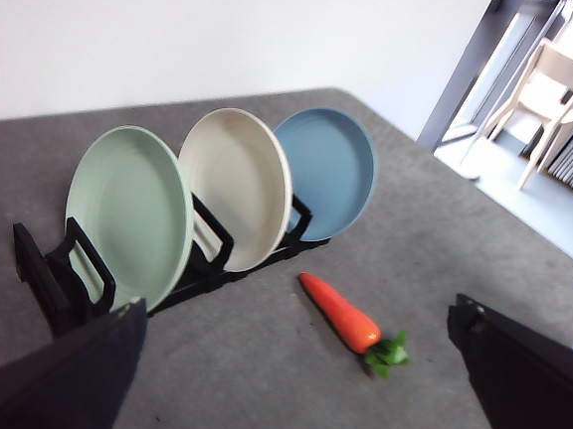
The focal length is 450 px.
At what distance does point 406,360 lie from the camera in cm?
9.1

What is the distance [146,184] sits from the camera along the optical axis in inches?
19.25

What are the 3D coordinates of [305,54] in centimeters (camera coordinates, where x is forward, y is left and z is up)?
(102.9, -4.4, 36.4)

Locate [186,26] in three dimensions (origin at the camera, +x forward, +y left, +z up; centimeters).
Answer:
(79.1, 17.1, 32.4)

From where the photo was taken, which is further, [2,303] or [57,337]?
[2,303]

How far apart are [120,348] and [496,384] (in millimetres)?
76

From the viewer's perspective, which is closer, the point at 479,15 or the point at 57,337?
the point at 57,337

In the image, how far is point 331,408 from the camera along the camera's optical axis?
0.49 meters

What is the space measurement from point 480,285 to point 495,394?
0.73 meters

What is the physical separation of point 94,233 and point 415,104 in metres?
1.26

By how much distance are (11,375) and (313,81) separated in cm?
111.0

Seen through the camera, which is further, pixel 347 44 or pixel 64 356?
pixel 347 44

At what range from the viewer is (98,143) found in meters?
0.50

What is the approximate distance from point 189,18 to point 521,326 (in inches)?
31.90

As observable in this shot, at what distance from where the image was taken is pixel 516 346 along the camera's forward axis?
0.08 m

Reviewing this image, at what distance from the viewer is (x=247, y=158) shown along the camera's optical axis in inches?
21.80

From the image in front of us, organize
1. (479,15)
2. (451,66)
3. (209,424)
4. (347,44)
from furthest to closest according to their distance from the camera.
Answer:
1. (451,66)
2. (479,15)
3. (347,44)
4. (209,424)

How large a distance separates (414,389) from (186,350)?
0.05m

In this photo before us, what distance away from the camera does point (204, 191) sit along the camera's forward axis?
60.7 cm

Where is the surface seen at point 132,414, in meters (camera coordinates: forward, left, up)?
(0.066, 0.022, -0.029)

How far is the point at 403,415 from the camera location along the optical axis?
0.307ft

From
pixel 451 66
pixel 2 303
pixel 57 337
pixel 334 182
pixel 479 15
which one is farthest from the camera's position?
pixel 451 66

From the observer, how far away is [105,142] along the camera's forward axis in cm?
50.1
